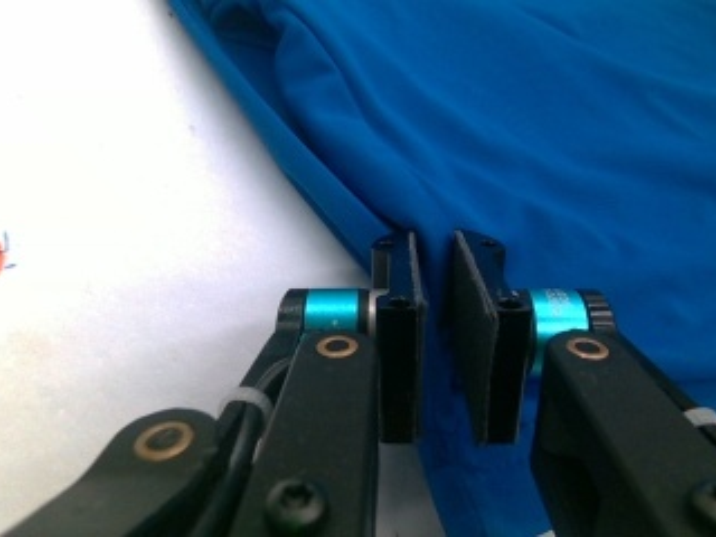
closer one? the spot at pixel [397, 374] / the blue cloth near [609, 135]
The spot at pixel [397, 374].

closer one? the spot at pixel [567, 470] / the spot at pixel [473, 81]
The spot at pixel [567, 470].

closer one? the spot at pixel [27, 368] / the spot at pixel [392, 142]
The spot at pixel [27, 368].

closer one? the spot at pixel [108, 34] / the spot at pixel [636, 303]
The spot at pixel [636, 303].

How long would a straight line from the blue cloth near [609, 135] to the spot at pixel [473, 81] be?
About 1.8in.

